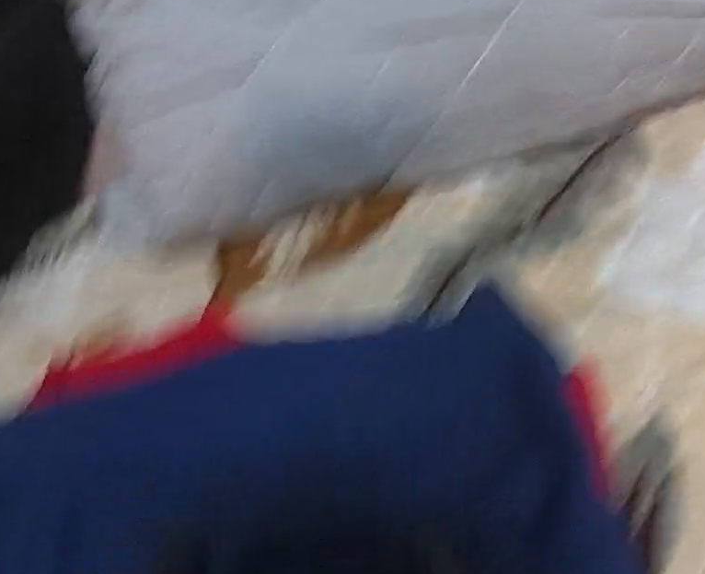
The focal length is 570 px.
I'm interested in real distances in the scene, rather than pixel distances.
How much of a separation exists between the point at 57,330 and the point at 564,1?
14.69 inches

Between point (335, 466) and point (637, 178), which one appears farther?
point (637, 178)

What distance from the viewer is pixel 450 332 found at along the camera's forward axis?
0.226 m

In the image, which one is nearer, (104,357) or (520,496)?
(520,496)

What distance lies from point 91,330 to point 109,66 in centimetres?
16.8

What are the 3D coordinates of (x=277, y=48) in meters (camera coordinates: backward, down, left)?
(-0.288, -0.131, 0.038)

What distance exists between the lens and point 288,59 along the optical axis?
28.7cm

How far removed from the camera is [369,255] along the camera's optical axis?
0.992ft

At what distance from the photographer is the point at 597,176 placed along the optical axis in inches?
11.29

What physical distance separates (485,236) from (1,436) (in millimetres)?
281

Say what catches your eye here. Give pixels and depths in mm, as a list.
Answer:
- grey quilted pillow (429, 13): 279 mm
- garment (245, 455): 205 mm

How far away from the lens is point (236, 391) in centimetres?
23.2

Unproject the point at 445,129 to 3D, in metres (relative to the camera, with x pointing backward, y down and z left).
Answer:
(-0.295, -0.086, -0.051)

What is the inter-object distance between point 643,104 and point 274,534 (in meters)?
0.299

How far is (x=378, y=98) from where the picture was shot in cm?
28.6

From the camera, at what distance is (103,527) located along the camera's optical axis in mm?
193

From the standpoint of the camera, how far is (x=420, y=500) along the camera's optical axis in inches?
6.75

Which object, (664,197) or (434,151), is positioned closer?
(664,197)
